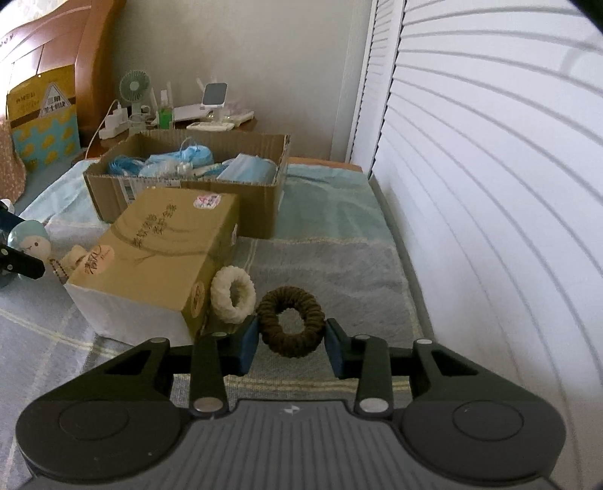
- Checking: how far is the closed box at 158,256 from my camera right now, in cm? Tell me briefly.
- Depth: 16.9 cm.
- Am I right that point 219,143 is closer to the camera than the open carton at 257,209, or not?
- Nope
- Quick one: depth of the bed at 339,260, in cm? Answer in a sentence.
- I'd estimate 26.3 cm.
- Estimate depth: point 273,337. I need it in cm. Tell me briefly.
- Close to 12.5 cm.
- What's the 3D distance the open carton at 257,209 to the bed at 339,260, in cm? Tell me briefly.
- Around 9.1 cm.
